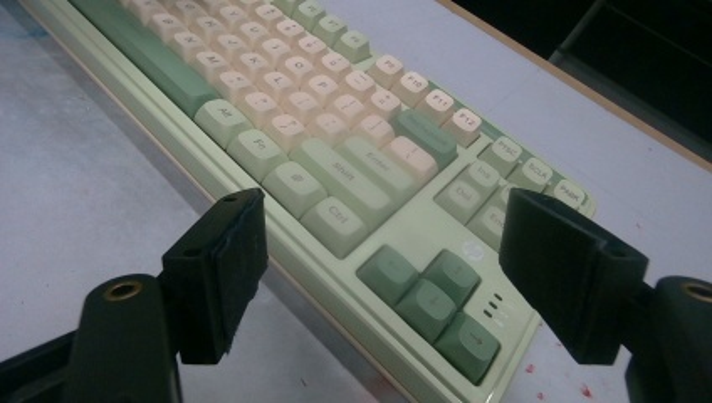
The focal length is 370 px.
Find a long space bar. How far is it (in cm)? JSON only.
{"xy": [163, 68], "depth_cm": 17.0}
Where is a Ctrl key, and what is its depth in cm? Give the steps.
Pixel: (333, 222)
Edge pixels: (316, 206), (355, 245)
Size in the image = √((355 − 316)² + (245 − 206)²) = 55 px
Actual size ≈ 2.2 cm
Distance from the camera = focal length × actual size / size in the image = 370 × 2.2 / 55 = 14.8 cm
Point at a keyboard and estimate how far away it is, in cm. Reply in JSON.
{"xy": [287, 113], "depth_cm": 18.1}
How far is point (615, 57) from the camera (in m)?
1.329
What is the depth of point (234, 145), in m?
0.156
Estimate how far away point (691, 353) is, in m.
0.052
